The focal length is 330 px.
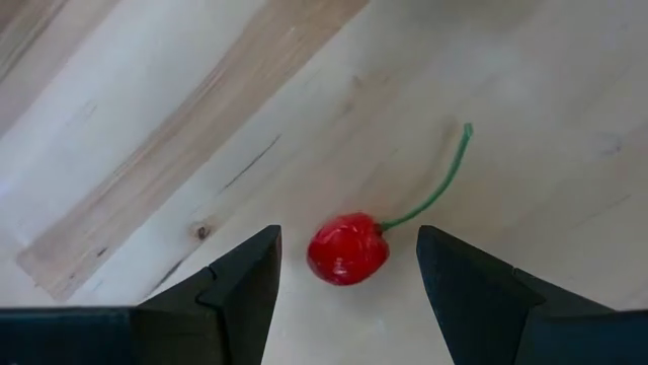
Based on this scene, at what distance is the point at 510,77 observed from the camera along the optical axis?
107 mm

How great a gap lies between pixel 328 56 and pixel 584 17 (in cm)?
8.2

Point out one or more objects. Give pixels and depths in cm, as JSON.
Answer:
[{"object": "green stem", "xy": [439, 191], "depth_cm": 11.4}, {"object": "red cherry", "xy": [347, 248], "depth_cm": 9.7}]

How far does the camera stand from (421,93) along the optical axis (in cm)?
11.0

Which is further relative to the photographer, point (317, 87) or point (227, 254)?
point (317, 87)

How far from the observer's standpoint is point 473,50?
4.20 inches

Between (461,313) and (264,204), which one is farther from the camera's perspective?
(264,204)

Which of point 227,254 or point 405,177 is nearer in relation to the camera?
point 227,254

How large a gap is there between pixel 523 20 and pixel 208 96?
108 mm

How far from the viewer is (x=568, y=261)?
0.381 feet

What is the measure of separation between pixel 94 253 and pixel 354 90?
11.7 centimetres

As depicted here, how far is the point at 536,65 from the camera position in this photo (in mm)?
106

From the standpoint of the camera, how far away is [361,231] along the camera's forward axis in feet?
0.323

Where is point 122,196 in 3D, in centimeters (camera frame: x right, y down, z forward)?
(-7.7, 0.4, 12.3)

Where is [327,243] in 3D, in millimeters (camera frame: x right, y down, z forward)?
(0, 17, 100)

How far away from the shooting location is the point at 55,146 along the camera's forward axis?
12.1 centimetres

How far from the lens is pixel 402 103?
111 mm

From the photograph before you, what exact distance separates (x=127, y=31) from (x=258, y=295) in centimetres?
10.1
